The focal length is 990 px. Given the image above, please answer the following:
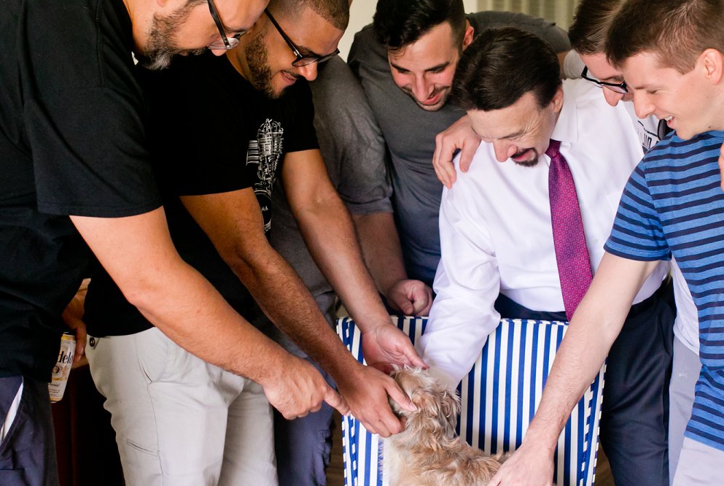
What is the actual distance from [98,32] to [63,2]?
7 cm

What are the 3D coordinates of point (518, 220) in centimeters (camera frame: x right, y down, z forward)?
(39, -6, 247)

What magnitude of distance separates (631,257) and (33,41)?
3.95 feet

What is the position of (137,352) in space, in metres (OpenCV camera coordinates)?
(-0.51, 0.25, 2.29)

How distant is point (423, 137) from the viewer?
2834 mm

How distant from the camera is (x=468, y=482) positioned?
2146 millimetres

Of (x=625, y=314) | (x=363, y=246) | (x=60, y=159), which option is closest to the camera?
(x=60, y=159)

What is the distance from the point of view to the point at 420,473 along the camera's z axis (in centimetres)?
216

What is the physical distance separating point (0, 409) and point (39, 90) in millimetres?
603

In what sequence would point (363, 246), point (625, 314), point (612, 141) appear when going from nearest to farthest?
point (625, 314)
point (612, 141)
point (363, 246)

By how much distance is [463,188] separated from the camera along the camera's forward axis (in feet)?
8.23

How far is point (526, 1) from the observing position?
20.1ft

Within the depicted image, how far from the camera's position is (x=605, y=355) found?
2130mm

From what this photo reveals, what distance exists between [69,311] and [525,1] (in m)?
4.19

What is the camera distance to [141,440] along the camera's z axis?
7.64 feet

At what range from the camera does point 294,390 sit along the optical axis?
2027mm

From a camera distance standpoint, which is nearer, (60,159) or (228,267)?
(60,159)

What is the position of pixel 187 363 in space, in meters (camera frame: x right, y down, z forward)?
(-0.39, 0.27, 2.28)

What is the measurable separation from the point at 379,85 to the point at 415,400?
106 cm

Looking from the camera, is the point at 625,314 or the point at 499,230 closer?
the point at 625,314

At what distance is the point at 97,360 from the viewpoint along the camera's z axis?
237 centimetres

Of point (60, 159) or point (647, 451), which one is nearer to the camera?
point (60, 159)

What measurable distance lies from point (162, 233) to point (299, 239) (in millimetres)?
1046
